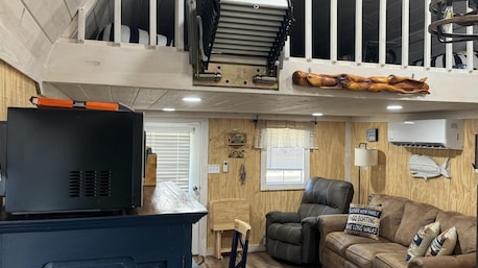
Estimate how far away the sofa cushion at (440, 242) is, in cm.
406.8
